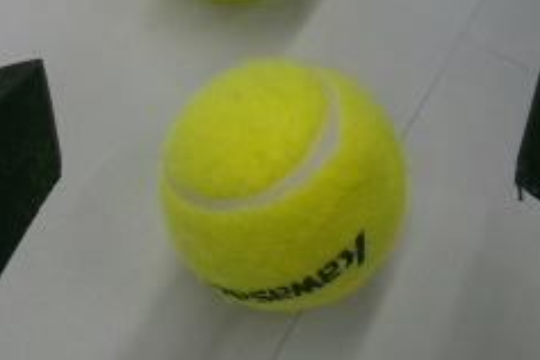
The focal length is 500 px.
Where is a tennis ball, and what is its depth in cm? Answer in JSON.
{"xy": [283, 167], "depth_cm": 10.7}
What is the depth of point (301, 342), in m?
0.15
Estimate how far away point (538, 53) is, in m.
0.20
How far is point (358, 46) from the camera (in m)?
0.20
